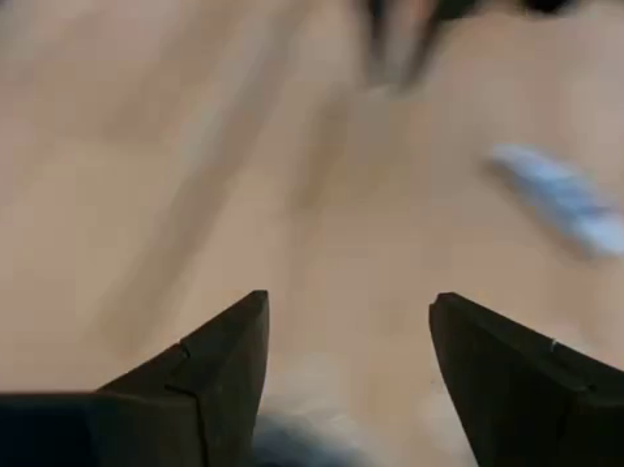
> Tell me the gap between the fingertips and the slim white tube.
My estimate: 22.5 centimeters.
